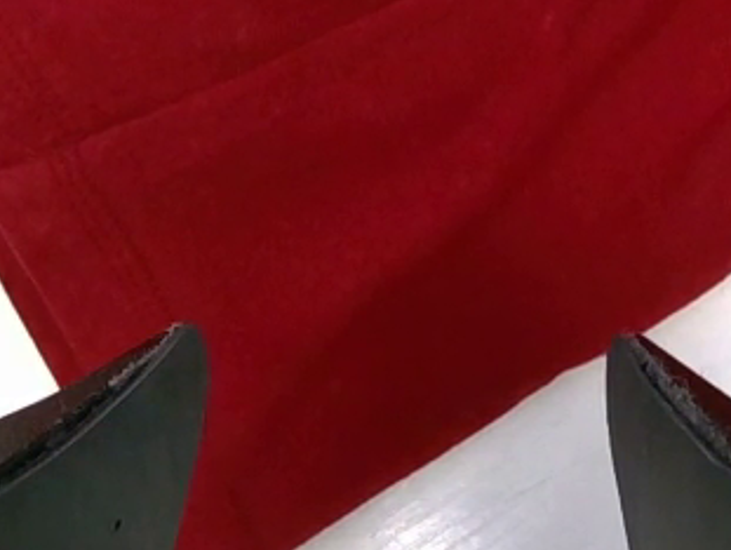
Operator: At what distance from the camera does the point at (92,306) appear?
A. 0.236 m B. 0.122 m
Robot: A
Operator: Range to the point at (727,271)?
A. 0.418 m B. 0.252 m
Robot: B
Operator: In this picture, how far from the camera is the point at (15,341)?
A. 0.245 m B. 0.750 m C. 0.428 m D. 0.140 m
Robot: A
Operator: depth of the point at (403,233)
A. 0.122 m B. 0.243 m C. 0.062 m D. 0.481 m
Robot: B
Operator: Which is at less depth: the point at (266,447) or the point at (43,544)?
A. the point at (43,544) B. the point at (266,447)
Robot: A
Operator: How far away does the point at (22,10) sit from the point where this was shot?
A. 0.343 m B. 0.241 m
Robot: B
